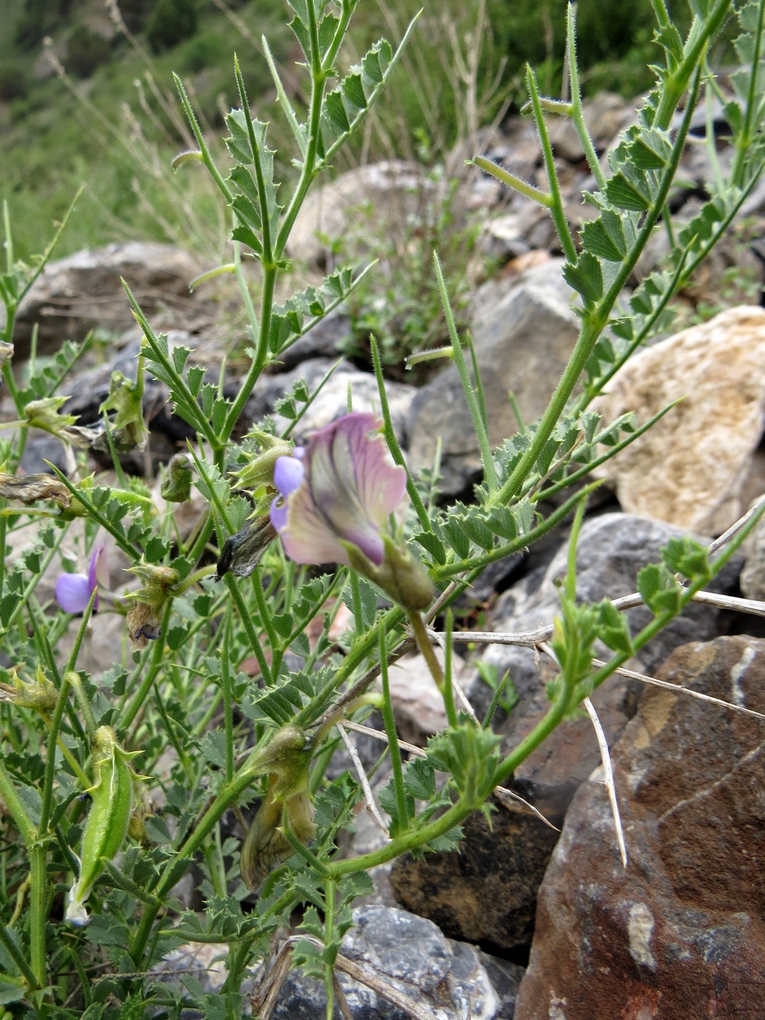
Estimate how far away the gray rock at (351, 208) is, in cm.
83.9
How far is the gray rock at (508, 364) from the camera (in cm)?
49.4
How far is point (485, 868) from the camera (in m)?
0.23
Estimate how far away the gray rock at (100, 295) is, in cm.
87.8
